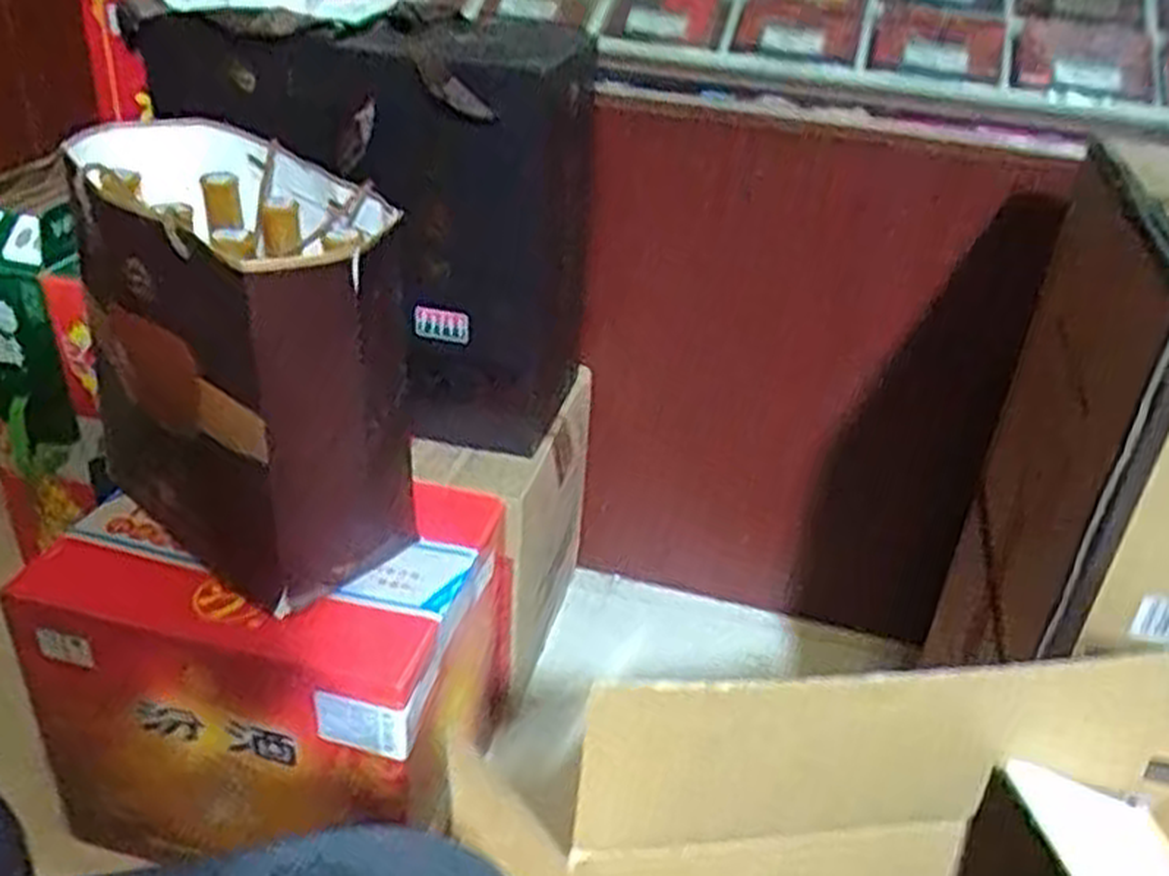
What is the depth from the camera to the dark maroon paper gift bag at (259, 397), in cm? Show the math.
Edges: (222, 124), (292, 609)
Physical span across the line of sight ≈ 37.1 cm
Span in pixels = √((292 − 222)² + (609 − 124)²) = 490 px
Focal length ≈ 990 px
Depth = focal length × physical span / span in pixels = 990 × 37.1 / 490 = 75.0 cm
